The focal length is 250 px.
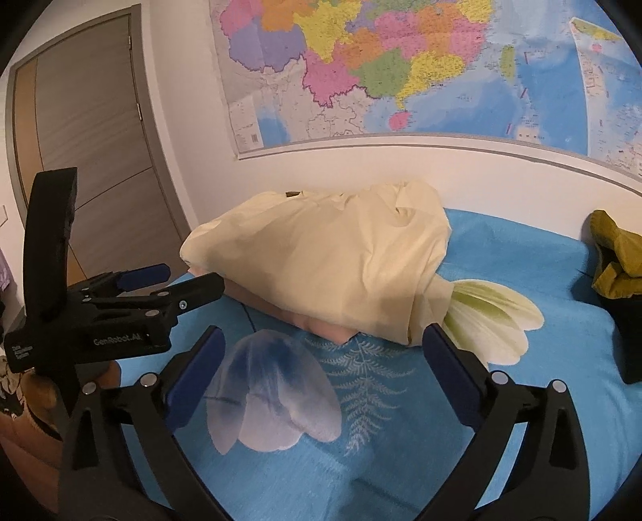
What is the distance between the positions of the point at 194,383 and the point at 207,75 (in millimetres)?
797

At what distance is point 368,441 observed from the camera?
137mm

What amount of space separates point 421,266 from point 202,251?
0.29m

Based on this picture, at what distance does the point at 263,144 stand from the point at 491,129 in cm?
48.2

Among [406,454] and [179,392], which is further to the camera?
[406,454]

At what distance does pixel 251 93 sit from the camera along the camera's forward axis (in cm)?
45.5

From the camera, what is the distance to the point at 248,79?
1.418 ft

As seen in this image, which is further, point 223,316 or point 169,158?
point 169,158

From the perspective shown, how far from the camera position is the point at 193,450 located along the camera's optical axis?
14.3cm

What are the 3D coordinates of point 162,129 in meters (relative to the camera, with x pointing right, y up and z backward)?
(-0.807, 0.677, -0.937)

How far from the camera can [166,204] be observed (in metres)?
1.11

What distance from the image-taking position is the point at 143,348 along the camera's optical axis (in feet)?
0.28

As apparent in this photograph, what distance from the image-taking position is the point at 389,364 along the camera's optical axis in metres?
0.19

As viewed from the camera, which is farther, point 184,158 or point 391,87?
point 184,158

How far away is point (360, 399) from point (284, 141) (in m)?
0.49

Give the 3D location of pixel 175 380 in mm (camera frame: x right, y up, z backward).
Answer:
(-48, -40, -65)

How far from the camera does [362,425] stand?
15.0 cm

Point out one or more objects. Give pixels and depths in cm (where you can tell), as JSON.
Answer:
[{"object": "blue bedsheet", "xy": [401, 453], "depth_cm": 12.2}, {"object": "grey door", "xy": [88, 140]}]
